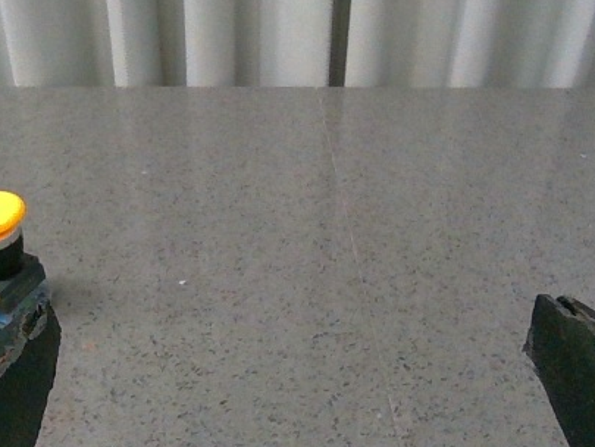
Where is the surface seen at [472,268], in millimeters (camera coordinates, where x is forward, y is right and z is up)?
(390, 110, -28)

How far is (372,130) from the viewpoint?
56.2 cm

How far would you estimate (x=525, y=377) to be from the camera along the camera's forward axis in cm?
31.6

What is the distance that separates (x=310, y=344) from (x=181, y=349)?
0.069 meters

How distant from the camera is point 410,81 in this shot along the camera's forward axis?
70.0cm

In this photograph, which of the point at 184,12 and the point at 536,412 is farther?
the point at 184,12

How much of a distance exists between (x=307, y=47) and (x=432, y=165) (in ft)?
0.757

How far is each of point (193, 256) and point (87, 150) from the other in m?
0.187

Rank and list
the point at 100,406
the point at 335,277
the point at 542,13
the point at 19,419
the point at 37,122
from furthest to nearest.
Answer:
1. the point at 542,13
2. the point at 37,122
3. the point at 335,277
4. the point at 100,406
5. the point at 19,419

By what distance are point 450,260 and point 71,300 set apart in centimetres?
24.0

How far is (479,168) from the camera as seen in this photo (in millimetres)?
505

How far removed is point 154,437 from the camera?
0.874 ft

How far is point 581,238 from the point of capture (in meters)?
0.425

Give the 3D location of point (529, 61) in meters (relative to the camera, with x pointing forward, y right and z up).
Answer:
(0.691, 0.264, 0.187)

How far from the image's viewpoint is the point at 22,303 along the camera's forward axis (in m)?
0.292

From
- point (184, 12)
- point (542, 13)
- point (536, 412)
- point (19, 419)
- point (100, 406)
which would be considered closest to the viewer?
point (19, 419)

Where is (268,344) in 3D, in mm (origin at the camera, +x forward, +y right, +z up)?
(320, -16, -65)

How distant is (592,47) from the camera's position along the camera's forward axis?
2.205 feet

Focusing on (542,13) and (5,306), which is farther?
(542,13)

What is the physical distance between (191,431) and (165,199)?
208 millimetres

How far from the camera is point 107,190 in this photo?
44.3 cm

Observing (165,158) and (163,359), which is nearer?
(163,359)

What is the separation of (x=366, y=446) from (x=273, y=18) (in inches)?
19.63
